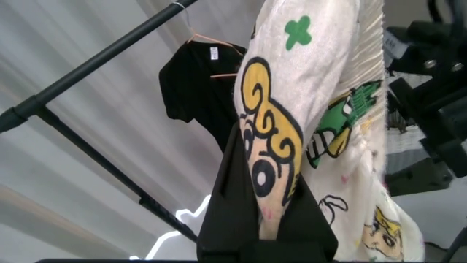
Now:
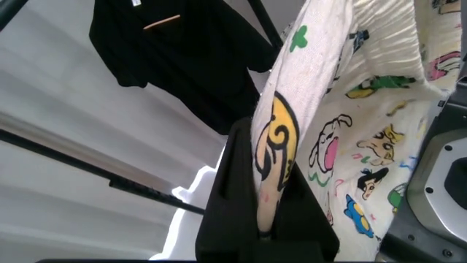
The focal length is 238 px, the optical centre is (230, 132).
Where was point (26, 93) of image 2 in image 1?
[90, 102]
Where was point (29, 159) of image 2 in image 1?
[71, 158]
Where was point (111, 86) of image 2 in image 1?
[159, 111]
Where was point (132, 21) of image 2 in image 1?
[203, 69]
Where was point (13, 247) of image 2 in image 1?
[29, 236]
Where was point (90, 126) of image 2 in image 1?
[130, 141]
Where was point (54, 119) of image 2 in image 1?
[103, 128]
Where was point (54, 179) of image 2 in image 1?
[84, 181]
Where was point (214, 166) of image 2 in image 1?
hidden
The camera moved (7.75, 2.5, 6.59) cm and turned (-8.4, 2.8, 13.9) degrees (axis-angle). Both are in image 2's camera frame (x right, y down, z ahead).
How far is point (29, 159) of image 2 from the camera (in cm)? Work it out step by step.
In image 1: (71, 158)
Lens distortion: small
Corrected for the turn = (71, 158) rotated by (8.4, -2.8, -13.9) degrees = (64, 163)
Disparity in x = 64 - 29 = 35 px
Pixels from centre = 64 - 230 = -166 px
Depth = (focal length * move right - pixels from centre * move ahead) / disparity = (238 * 7.75 - (-166) * 6.59) / 35 = (1844.5 - (-1093.94)) / 35 = 2938.44 / 35 = 84.0 cm
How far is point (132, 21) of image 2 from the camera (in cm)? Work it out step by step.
In image 1: (203, 69)
Lens distortion: small
Corrected for the turn = (203, 69) rotated by (8.4, -2.8, -13.9) degrees = (170, 40)
Disparity in x = 170 - 132 = 38 px
Pixels from centre = 170 - 230 = -60 px
Depth = (focal length * move right - pixels from centre * move ahead) / disparity = (238 * 7.75 - (-60) * 6.59) / 38 = (1844.5 - (-395.4)) / 38 = 2239.9 / 38 = 58.9 cm
